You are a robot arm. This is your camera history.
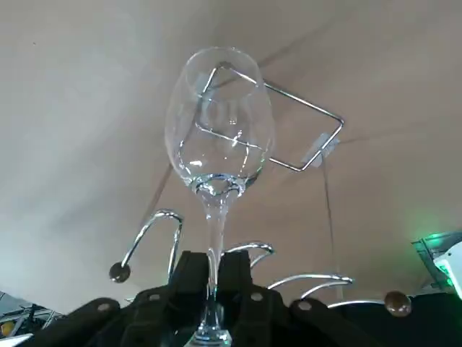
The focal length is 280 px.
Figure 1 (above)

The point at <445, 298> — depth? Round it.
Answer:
About 69 centimeters
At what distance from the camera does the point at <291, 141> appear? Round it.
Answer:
About 43 centimeters
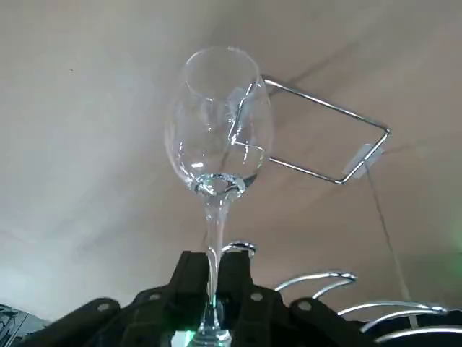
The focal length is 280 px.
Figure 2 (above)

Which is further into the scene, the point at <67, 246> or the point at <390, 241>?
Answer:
The point at <67, 246>
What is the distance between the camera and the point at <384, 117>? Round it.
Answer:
About 36 centimeters
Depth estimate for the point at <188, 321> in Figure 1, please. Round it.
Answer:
About 11 centimeters
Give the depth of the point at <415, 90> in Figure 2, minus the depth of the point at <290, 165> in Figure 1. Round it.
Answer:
-13 centimeters
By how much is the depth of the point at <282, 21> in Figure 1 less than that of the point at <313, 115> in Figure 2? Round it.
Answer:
6 centimeters
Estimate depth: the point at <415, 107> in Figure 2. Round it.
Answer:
About 35 centimeters
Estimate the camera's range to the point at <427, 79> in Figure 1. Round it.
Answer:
About 34 centimeters
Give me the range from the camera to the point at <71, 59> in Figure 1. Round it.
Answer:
About 38 centimeters
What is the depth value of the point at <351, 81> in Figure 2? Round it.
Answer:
About 34 centimeters
